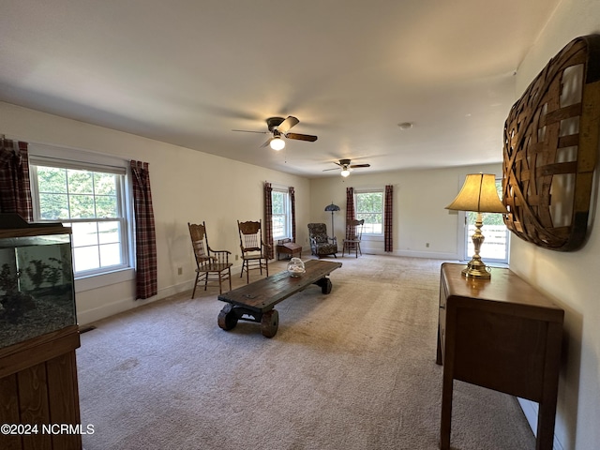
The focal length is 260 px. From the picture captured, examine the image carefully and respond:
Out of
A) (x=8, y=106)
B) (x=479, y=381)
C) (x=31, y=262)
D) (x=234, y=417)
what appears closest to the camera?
(x=31, y=262)

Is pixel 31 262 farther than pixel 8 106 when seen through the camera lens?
No

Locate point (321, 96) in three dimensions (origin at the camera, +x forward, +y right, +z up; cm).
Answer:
(235, 19, 117)

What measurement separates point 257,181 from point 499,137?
14.3 ft

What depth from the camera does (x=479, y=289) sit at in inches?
56.4

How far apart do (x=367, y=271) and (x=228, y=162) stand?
352 centimetres

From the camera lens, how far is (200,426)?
153 cm

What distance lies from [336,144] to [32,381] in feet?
12.8

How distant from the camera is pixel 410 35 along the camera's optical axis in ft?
5.06

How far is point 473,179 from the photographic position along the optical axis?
5.63 ft

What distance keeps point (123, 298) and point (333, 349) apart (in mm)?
2790

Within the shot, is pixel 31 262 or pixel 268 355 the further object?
pixel 268 355

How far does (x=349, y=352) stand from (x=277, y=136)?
2344 millimetres

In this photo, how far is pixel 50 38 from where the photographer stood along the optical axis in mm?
1540

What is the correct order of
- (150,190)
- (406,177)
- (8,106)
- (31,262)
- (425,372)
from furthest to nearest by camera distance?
(406,177), (150,190), (8,106), (425,372), (31,262)

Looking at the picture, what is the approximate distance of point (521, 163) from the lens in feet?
4.67

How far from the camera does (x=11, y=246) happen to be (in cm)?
104

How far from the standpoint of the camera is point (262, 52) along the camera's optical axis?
1.71 metres

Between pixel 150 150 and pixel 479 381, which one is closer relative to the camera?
pixel 479 381

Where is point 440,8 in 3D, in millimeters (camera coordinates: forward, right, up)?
(1340, 728, 1122)

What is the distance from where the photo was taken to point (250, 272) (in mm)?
5246

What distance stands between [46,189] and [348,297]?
3785 mm

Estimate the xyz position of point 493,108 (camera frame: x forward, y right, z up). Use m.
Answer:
(2.65, 1.99, 1.20)
